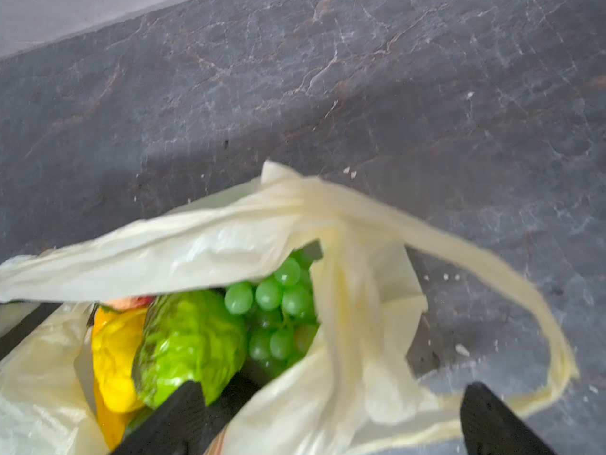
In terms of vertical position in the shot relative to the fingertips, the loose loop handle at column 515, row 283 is further up.
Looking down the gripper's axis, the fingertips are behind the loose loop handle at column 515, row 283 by 11 cm.
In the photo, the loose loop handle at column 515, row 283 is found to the right of the gripper.
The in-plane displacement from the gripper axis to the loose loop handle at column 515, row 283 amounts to 13 cm right and 5 cm down.
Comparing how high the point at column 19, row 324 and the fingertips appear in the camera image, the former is higher.
